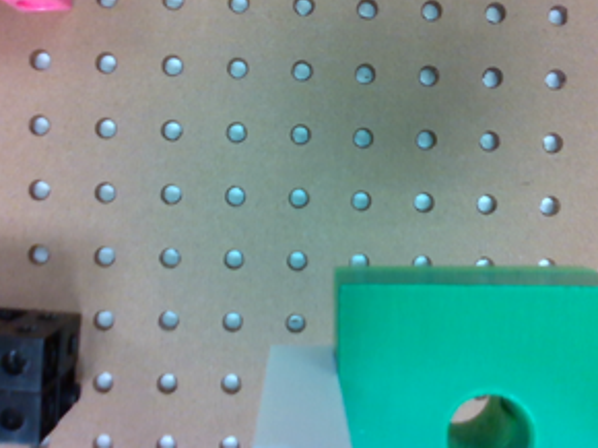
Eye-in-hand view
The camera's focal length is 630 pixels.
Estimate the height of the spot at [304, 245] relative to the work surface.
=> 0.00 metres
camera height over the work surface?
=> 0.25 metres
